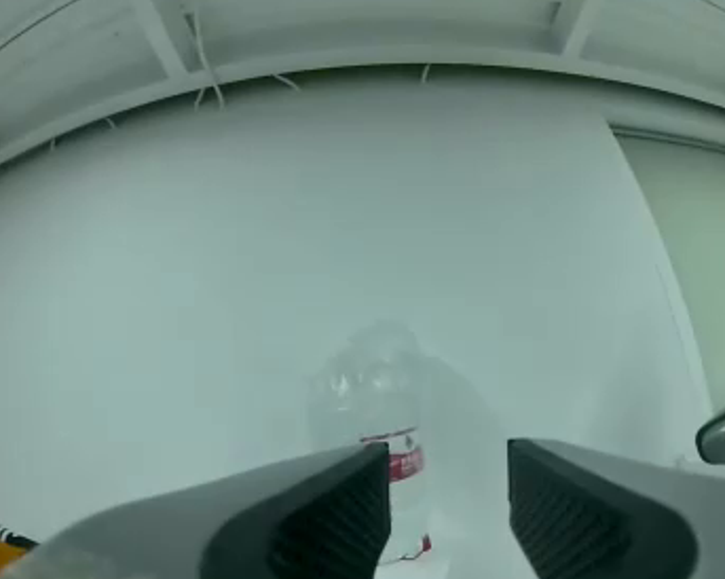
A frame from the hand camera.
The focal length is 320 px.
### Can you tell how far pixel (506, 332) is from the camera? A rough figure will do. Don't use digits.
One hundred centimetres

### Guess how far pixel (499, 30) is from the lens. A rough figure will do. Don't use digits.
One hundred twenty-six centimetres

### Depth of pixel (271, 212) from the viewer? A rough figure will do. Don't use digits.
One hundred twenty-eight centimetres

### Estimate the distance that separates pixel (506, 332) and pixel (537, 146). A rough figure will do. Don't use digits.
Ninety-three centimetres

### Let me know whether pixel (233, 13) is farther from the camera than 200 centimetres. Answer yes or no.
No

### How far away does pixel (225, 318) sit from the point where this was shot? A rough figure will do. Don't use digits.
One hundred fifteen centimetres

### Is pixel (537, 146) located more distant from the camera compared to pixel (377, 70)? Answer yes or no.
No

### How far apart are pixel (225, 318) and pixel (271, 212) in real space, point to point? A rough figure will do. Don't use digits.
Forty-four centimetres

